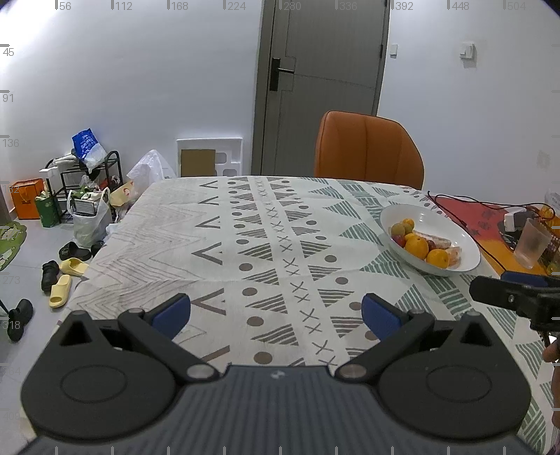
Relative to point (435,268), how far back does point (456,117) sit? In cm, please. ~61.9 centimetres
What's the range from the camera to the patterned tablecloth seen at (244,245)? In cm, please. ~37.6 centimetres
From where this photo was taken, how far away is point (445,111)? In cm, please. ~101.8 centimetres
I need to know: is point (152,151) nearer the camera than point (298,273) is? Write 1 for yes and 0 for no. 0
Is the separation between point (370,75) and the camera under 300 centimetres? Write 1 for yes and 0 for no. 1
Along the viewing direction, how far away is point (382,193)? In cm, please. ~61.0 centimetres
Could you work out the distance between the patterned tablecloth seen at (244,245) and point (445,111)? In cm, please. ~128.1 centimetres
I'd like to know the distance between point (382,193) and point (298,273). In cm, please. ~38.5 centimetres
